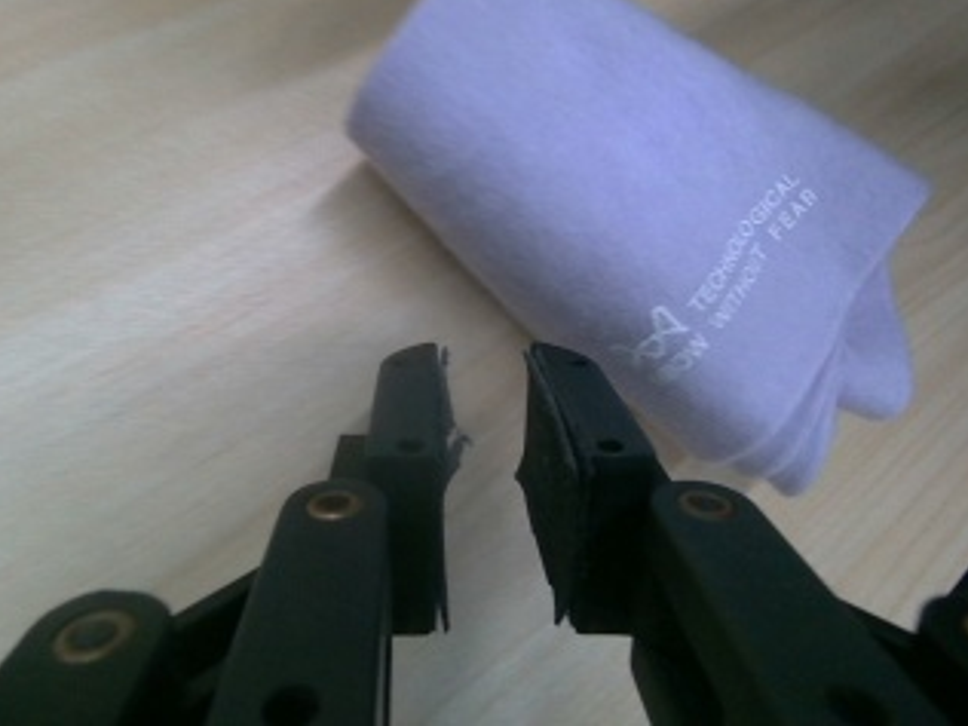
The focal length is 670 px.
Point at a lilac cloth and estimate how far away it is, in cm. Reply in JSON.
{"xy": [669, 212], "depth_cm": 10.1}
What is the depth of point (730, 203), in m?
0.102
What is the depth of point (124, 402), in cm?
10.6
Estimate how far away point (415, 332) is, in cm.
12.4
